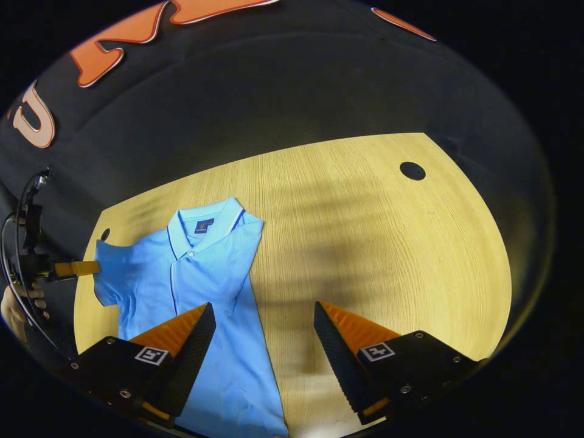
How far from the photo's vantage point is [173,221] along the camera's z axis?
0.358 meters

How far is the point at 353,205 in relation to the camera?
311mm

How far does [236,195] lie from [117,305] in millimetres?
395

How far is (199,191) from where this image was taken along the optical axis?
412mm

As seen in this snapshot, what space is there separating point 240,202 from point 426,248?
33.8 cm

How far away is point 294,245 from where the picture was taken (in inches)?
11.32

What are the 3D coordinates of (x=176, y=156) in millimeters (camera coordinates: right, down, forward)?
(-262, -170, 376)

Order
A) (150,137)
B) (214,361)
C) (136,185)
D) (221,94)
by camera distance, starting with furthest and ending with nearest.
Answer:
(136,185) → (150,137) → (221,94) → (214,361)

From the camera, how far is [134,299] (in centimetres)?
26.4

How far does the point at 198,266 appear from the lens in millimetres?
287

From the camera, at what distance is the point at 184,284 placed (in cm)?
27.1

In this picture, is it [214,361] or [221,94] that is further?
[221,94]

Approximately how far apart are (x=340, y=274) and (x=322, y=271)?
0.027 m

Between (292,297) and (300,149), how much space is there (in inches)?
13.91

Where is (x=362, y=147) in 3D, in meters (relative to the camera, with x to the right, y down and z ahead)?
(0.166, -0.182, 0.400)

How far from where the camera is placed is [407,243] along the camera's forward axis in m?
0.252

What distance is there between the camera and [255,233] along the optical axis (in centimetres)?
30.3

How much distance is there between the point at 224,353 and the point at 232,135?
0.442 metres

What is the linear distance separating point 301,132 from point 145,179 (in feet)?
1.413

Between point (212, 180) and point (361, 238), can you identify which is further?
point (212, 180)

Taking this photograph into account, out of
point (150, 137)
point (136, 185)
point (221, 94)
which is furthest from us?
point (136, 185)

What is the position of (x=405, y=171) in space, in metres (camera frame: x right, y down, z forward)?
(0.233, -0.108, 0.337)

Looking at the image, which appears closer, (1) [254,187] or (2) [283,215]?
(2) [283,215]
